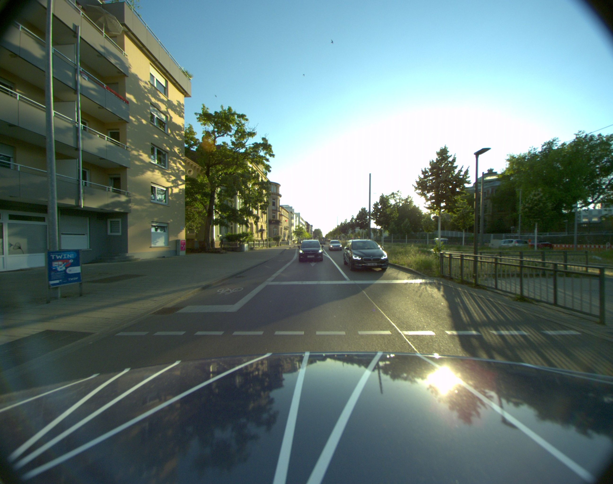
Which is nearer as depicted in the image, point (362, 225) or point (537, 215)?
point (537, 215)

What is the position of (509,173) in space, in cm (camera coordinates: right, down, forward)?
(4685, -1642, 4994)

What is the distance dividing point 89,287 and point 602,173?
8774 centimetres

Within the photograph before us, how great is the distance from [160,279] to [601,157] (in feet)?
280

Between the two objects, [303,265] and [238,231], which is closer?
[303,265]

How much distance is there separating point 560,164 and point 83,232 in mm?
68458

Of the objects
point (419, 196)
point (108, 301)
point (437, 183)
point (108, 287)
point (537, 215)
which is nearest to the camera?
point (108, 301)

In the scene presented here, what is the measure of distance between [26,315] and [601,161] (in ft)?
295

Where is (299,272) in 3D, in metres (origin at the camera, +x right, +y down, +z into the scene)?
(-0.42, 1.48, 11.17)

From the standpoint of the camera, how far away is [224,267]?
12.8 m

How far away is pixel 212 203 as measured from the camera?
21.6 meters

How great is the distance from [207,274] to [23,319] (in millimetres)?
5807

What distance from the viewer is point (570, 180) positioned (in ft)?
138

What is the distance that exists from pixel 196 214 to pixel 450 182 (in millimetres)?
26049

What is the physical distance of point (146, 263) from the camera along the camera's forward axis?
43.1 ft

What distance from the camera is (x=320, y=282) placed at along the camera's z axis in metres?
8.64

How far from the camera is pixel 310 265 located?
48.3ft

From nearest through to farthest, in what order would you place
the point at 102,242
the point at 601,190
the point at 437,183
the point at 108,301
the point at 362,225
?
the point at 108,301
the point at 437,183
the point at 102,242
the point at 362,225
the point at 601,190

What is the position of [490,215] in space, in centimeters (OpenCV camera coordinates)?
(6392, -1027, 7542)

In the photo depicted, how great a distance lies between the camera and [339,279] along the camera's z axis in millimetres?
9185

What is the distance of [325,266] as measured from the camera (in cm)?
1358

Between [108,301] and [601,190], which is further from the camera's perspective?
[601,190]

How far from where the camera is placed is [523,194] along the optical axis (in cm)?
4427
